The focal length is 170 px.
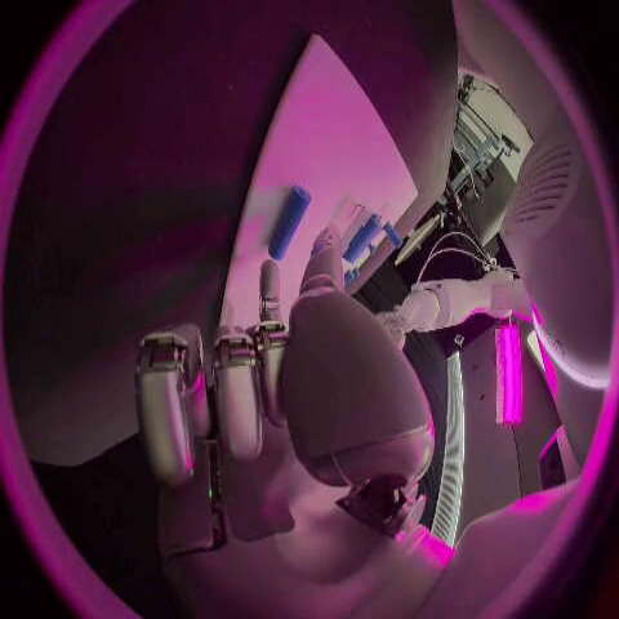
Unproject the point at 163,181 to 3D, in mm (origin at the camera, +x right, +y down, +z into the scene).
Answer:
(-67, -48, 57)

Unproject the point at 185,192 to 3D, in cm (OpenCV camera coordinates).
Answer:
(-6.3, -4.8, 7.0)

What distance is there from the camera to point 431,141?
0.611 feet

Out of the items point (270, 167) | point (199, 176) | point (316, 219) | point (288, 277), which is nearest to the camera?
point (199, 176)

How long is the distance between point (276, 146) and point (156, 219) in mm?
75

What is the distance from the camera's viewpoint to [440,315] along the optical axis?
40.4 cm

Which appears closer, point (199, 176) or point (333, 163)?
point (199, 176)

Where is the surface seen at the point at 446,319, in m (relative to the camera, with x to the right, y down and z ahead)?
(0.402, 0.025, 0.399)

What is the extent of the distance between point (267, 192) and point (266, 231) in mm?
30

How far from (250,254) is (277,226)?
0.098 feet

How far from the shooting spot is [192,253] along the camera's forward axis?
101 mm

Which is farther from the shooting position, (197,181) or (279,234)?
(279,234)

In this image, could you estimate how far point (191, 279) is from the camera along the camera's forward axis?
114mm

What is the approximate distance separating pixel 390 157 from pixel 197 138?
200 millimetres

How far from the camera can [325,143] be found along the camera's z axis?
10.3 cm

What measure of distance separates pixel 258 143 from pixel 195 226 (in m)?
0.054

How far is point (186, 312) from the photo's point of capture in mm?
133

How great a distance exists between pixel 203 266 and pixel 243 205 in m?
0.047

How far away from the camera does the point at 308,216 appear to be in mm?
153

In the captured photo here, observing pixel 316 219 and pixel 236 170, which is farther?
pixel 316 219

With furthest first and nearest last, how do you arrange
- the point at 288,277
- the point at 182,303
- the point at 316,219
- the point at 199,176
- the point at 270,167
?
the point at 288,277 → the point at 316,219 → the point at 182,303 → the point at 270,167 → the point at 199,176

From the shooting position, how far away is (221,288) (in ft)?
0.480

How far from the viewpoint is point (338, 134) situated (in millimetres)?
103
